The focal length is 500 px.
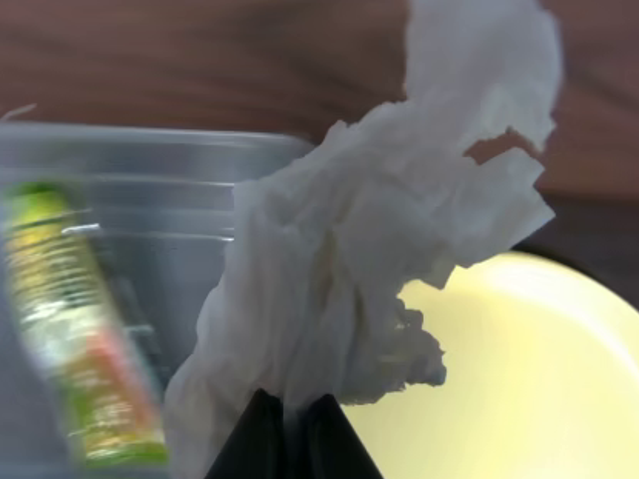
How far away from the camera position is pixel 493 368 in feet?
0.80

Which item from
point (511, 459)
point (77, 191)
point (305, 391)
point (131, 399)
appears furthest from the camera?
point (77, 191)

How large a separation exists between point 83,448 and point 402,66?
26.6 centimetres

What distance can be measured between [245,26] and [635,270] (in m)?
0.26

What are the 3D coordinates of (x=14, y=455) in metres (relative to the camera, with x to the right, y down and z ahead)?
(-0.144, 0.102, 0.225)

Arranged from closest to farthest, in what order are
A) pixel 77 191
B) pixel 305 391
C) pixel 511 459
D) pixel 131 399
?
pixel 305 391
pixel 131 399
pixel 511 459
pixel 77 191

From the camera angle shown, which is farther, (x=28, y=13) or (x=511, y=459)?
(x=28, y=13)

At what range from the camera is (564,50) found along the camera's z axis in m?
0.32

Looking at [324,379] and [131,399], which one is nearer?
[324,379]

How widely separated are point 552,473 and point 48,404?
0.24 meters

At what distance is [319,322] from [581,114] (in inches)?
11.16

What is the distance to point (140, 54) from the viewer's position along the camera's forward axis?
0.30m

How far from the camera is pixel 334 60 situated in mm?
304

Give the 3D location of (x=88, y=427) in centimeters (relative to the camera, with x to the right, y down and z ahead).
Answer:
(-10.1, 8.2, 21.1)

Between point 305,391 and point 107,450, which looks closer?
point 305,391

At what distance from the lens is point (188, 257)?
0.854 feet

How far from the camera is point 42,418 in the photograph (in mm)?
232

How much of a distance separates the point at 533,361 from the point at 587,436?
43 millimetres

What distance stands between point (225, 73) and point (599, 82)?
0.23 metres

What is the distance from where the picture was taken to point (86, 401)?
210 mm

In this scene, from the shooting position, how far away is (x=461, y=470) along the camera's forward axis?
23.2cm

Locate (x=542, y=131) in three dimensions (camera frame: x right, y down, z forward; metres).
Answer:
(0.129, -0.063, 0.299)

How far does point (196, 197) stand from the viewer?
27.1 cm
